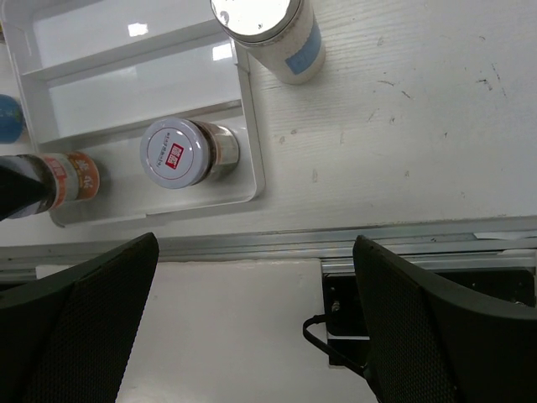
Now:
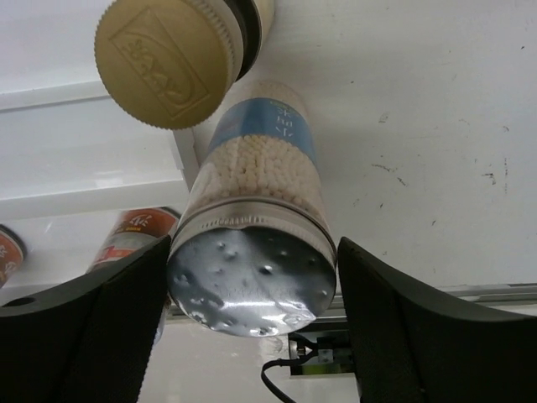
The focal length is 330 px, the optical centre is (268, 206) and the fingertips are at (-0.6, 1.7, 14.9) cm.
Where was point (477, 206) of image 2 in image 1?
[482, 113]
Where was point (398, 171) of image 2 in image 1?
[401, 85]
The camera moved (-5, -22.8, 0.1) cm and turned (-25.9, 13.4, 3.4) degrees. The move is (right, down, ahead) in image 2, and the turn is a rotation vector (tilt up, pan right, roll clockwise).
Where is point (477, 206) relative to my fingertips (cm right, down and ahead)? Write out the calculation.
In image 1: (482, 113)
Lens distortion: small
Without the rotation = (482, 113) rotated by (25.9, -13.4, -3.4) degrees = (414, -73)
Disparity in y = -73 − 206 = -279 px
Pixels from centre = -73 − 206 = -279 px
Depth = (focal length × move down − pixels from centre × move ahead) ÷ disparity = (330 × (-22.8) − (-279) × 0.1) ÷ (-279) = (-7524 − (-27.9)) ÷ (-279) = -7496.1 ÷ (-279) = 26.9 cm
Right of the camera = (x − centre x) × depth ÷ focal length = (477 − 268) × 26.9 ÷ 330 = 17.0 cm
Down from the camera = (y − centre y) × depth ÷ focal length = (206 − 206) × 26.9 ÷ 330 = 0.0 cm
Offset = (right, down, depth) − fingertips = (17.0, 0.0, 26.9) − (-0.6, 1.7, 14.9) = (17.6, -1.7, 12.0) cm
Between the fingers? no
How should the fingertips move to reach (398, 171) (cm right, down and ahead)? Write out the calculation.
In image 1: (401, 85)
Lens distortion: small
Without the rotation = (401, 85) rotated by (25.9, -13.4, -3.4) degrees = (331, -125)
Disparity in y = -125 − 171 = -296 px
Pixels from centre = -125 − 206 = -331 px
Depth = (focal length × move down − pixels from centre × move ahead) ÷ disparity = (330 × (-22.8) − (-331) × 0.1) ÷ (-296) = (-7524 − (-33.1)) ÷ (-296) = -7490.9 ÷ (-296) = 25.3 cm
Right of the camera = (x − centre x) × depth ÷ focal length = (398 − 268) × 25.3 ÷ 330 = 10.0 cm
Down from the camera = (y − centre y) × depth ÷ focal length = (171 − 206) × 25.3 ÷ 330 = -2.7 cm
Offset = (right, down, depth) − fingertips = (10.0, -2.7, 25.3) − (-0.6, 1.7, 14.9) = (10.6, -4.4, 10.4) cm
Between the fingers? no
